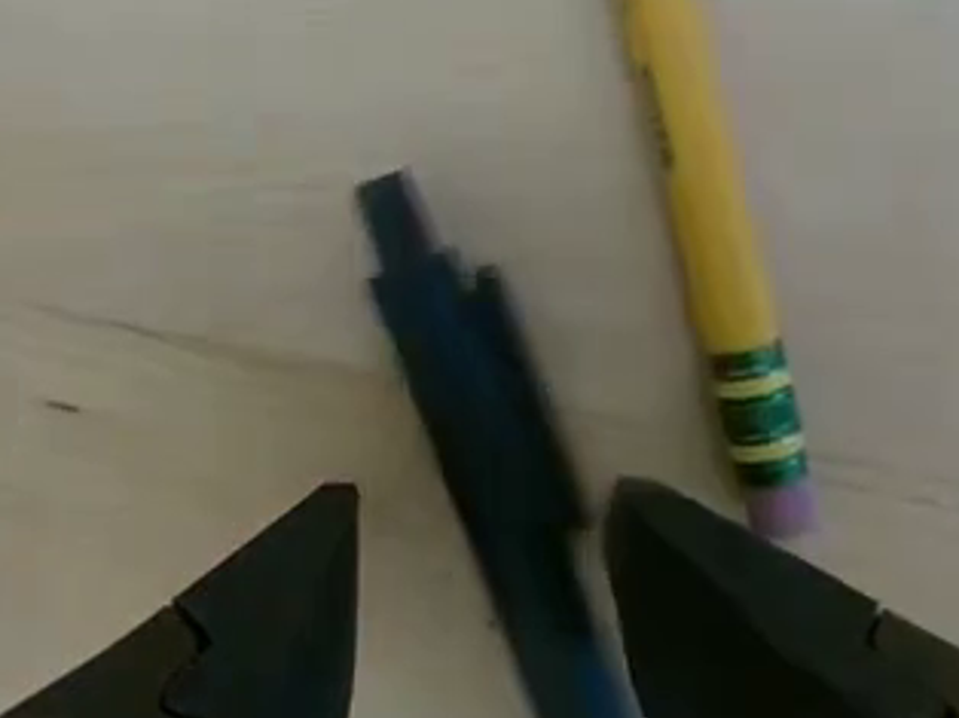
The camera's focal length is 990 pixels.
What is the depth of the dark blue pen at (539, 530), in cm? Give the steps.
Physical span ≈ 1.3 cm
Opposite edges: (477, 555), (583, 514)
Apparent span = √((583 − 477)² + (555 − 514)²) = 114 px
Depth = focal length × physical span / apparent span = 990 × 1.3 / 114 = 11.3 cm
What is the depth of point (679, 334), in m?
0.111
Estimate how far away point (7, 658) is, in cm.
12.3
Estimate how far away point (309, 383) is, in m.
0.116
